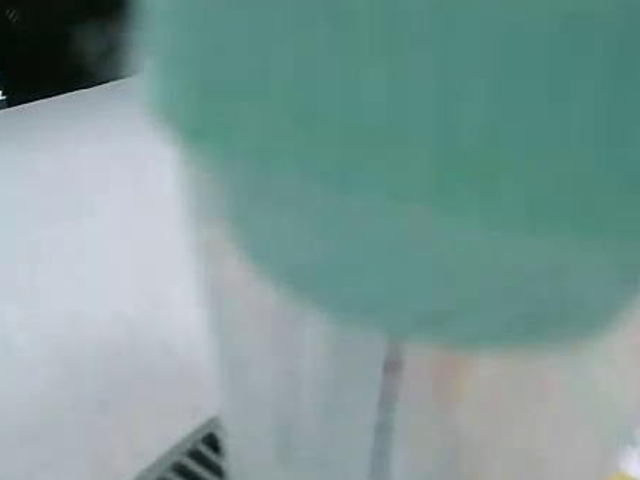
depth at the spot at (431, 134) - 12.5 centimeters
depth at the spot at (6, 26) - 55.5 centimeters
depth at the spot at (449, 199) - 12.7 centimeters
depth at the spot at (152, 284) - 30.5 centimeters
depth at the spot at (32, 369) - 27.8 centimeters
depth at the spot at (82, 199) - 35.4 centimeters
